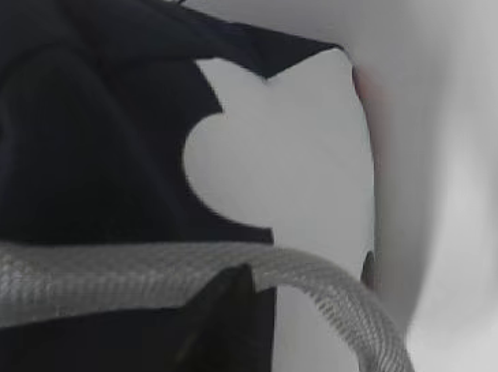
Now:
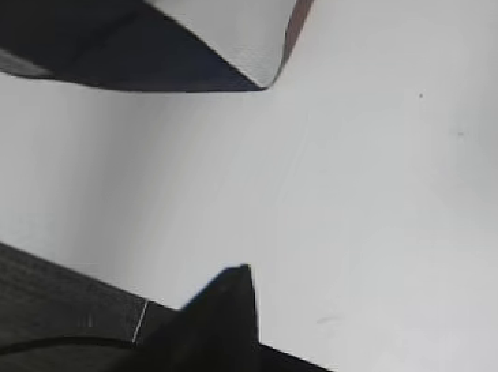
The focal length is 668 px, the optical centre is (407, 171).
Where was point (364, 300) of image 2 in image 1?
out of view
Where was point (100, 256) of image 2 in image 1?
out of view
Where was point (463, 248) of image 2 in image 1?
out of view
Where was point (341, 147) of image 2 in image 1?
out of view
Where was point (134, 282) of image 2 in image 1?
out of view
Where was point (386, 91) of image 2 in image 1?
out of view
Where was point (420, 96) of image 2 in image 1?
out of view
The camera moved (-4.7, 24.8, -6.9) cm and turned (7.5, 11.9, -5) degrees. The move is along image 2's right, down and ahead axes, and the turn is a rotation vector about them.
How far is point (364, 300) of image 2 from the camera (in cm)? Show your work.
Same point in image 1: out of view, so can't triangulate
Depth: about 35.3 cm
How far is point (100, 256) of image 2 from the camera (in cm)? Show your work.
Same point in image 1: out of view, so can't triangulate
Depth: about 37.5 cm
